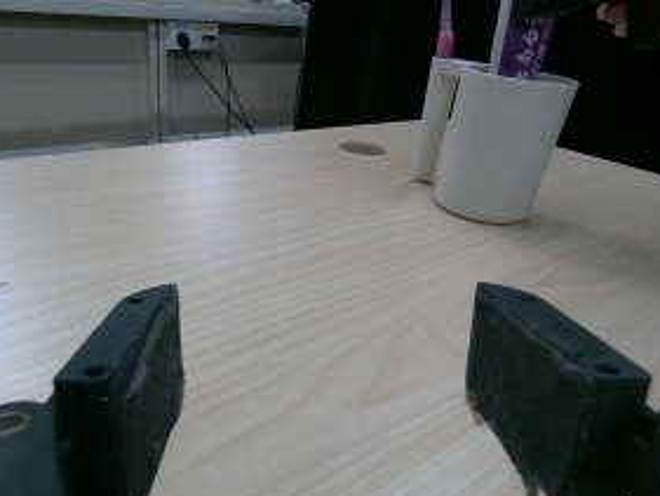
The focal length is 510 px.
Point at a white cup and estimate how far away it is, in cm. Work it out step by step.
Pixel: (489, 146)
Endpoints: (478, 220), (503, 79)
Span in the image = √((503 − 478)² + (220 − 79)²) = 143 px
Real span ≈ 9.3 cm
Depth = focal length × real span / span in the image = 510 × 9.3 / 143 = 33.2 cm
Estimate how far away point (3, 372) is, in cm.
18.7
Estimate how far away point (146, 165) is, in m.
0.409
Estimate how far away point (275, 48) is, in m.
1.690
